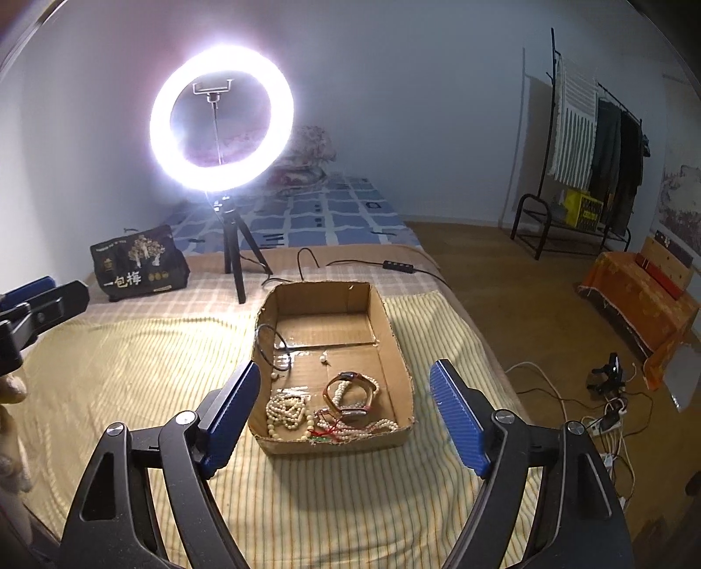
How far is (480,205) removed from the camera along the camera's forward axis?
1805mm

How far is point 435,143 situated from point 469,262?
843mm

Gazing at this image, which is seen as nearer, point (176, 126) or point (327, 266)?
point (176, 126)

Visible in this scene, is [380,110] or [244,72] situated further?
[380,110]

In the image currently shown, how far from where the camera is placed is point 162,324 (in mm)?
425

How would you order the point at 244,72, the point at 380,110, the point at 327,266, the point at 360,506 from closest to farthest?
the point at 360,506 → the point at 244,72 → the point at 327,266 → the point at 380,110

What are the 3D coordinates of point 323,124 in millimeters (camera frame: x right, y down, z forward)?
(-132, -1015, 1411)

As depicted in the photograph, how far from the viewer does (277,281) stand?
55.7 centimetres

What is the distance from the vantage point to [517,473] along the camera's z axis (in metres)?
0.048

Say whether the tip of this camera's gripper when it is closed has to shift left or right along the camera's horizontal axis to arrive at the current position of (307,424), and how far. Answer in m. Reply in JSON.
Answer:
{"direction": "left", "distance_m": 0.046}

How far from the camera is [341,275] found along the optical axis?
580mm

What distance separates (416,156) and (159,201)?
1523 millimetres

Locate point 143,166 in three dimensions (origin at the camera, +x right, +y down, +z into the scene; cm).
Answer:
(-81.0, -50.0, 77.4)

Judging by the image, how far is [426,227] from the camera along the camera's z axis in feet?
5.809

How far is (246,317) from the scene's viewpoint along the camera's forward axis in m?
0.452

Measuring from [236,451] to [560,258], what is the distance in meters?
2.153

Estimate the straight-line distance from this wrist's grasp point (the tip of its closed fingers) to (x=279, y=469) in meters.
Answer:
0.212

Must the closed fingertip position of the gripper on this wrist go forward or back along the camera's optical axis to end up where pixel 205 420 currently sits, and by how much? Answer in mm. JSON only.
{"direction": "back", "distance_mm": 57}

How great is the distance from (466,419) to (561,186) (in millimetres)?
2489

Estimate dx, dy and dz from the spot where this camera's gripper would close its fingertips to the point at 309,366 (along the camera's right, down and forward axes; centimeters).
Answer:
(-5.2, 7.0, 24.0)

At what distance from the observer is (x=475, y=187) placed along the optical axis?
5.652 ft

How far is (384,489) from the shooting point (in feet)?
0.748

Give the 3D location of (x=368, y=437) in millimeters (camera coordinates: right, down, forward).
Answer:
(22, 138, 228)

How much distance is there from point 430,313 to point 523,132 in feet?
6.515

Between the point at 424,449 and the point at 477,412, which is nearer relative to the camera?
the point at 477,412

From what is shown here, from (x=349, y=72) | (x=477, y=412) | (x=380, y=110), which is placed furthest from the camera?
(x=380, y=110)

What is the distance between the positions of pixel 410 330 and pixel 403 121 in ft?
5.056
